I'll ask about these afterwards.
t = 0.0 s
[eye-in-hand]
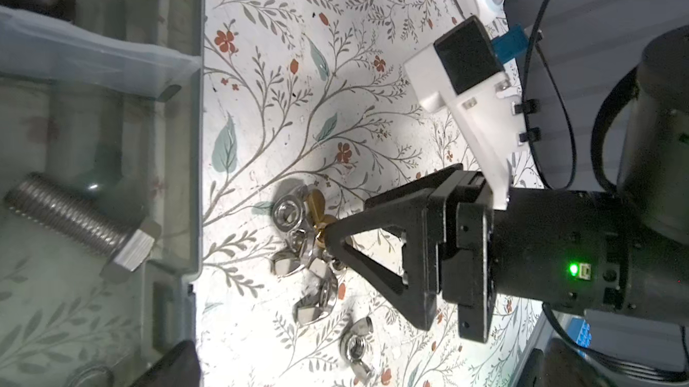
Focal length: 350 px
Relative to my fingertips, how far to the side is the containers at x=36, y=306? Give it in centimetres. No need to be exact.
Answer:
left: 13 centimetres
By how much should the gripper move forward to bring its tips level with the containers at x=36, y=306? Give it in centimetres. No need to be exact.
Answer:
4 centimetres
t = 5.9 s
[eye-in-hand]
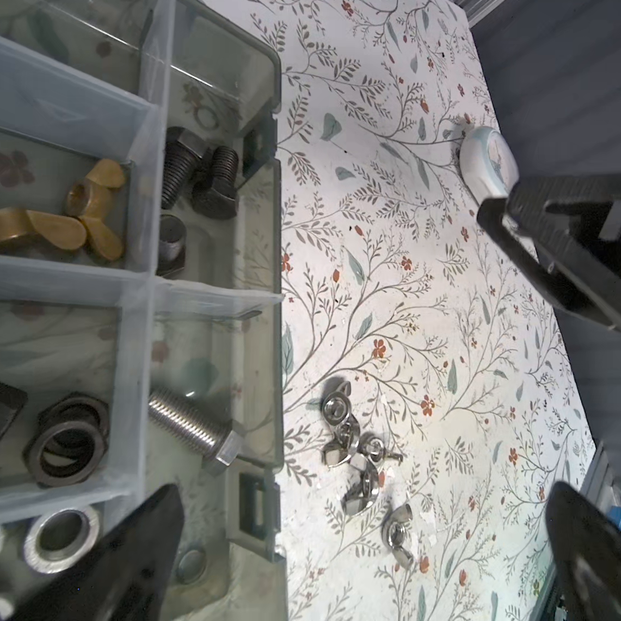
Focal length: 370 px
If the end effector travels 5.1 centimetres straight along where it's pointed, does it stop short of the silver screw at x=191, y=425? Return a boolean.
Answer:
true
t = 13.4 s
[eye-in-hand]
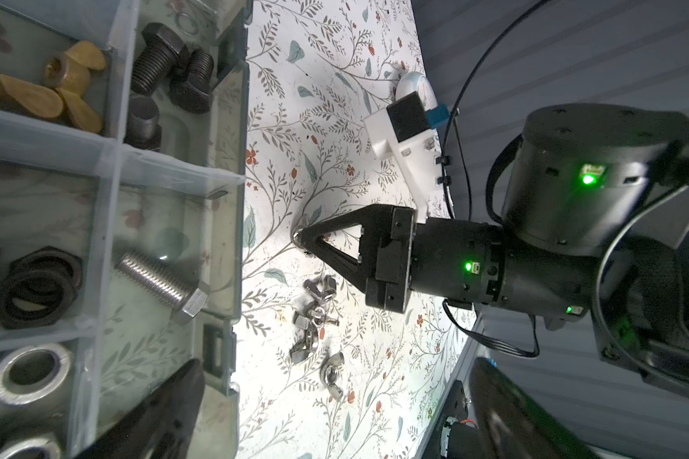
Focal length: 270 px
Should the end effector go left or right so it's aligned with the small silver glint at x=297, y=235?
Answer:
left
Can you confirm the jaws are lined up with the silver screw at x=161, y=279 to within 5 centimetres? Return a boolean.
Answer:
false
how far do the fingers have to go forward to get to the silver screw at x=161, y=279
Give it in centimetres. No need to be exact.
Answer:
7 centimetres
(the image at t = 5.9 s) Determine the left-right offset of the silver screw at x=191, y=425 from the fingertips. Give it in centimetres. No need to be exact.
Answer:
left: 8 centimetres
